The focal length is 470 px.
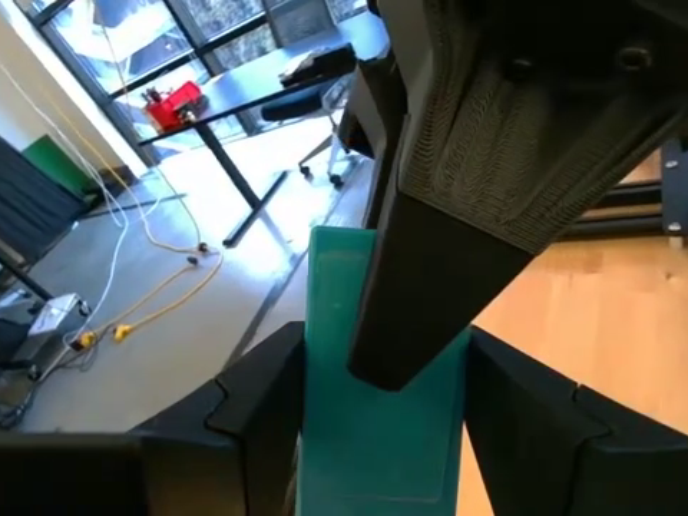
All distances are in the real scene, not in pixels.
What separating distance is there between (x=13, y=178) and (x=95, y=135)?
85.4cm

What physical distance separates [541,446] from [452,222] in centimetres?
3.8

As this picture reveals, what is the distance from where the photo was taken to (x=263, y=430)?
0.067m

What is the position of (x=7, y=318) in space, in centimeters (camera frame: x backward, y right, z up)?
(-289.6, -215.0, -39.0)

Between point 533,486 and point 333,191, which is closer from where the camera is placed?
point 533,486

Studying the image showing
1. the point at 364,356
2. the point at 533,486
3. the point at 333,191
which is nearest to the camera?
the point at 533,486

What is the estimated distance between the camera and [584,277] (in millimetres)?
497

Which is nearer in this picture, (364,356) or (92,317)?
(364,356)

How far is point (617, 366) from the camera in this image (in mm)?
411

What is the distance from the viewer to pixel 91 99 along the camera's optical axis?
4.576 meters

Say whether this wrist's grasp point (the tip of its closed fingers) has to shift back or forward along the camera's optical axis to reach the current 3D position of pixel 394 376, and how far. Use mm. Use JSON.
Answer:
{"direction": "back", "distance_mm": 18}

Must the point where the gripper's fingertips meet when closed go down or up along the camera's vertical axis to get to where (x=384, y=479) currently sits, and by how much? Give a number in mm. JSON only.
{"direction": "down", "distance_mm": 27}

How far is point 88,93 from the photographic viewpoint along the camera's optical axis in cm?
455.2

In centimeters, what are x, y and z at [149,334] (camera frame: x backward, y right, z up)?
(-253.2, -107.3, -42.4)

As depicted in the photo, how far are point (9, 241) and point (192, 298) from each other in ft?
8.449

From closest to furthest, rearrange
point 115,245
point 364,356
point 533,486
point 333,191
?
point 533,486 → point 364,356 → point 333,191 → point 115,245

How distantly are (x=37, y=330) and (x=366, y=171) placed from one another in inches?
90.70

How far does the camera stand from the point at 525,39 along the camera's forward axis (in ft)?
0.228

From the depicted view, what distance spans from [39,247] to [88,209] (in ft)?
2.396

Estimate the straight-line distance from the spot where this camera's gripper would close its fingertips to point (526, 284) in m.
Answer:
0.458

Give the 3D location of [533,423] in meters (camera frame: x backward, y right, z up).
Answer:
(-0.069, 0.028, -0.025)

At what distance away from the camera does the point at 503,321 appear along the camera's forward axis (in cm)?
50.0

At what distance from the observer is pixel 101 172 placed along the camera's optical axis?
4.850 meters

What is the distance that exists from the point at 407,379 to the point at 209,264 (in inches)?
112.62

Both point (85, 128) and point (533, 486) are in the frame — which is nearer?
point (533, 486)

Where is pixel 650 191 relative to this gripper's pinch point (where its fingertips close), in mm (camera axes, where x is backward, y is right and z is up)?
(-405, 330, 94)

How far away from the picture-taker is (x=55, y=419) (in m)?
2.334
